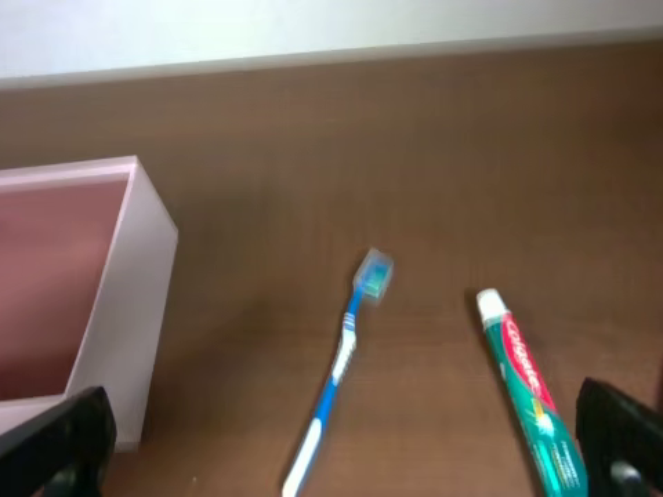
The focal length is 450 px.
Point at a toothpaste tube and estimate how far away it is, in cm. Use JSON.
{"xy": [539, 425], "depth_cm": 27.6}
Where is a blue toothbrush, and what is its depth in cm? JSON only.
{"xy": [376, 269], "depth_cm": 36.5}
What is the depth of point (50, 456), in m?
0.07
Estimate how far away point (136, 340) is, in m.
0.32
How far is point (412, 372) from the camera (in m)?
0.32
